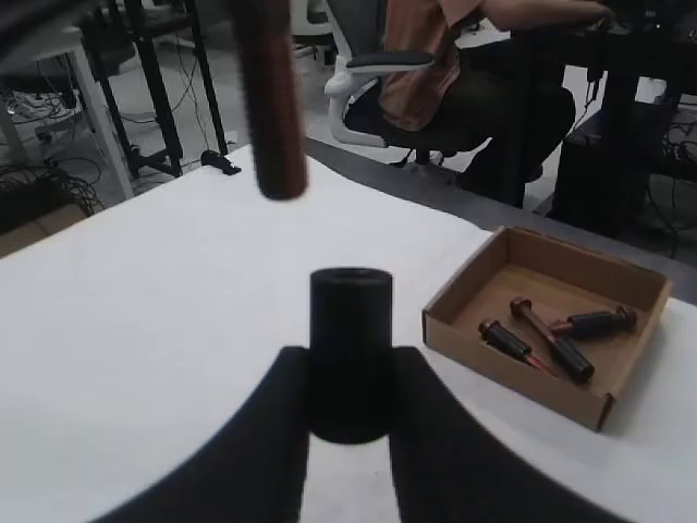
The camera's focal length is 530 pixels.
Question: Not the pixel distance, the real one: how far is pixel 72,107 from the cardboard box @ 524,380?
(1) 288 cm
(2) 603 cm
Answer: (1) 288 cm

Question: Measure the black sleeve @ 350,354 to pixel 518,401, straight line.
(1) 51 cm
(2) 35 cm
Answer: (2) 35 cm

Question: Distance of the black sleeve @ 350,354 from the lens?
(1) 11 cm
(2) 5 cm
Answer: (1) 11 cm

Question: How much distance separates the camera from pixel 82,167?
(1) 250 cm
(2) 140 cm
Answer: (1) 250 cm

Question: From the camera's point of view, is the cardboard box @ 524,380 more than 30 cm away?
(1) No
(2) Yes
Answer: (2) Yes

